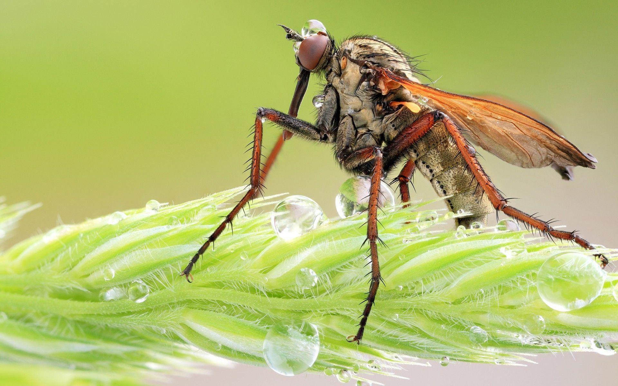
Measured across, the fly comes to 1.3 cm.
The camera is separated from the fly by 3.0 cm.
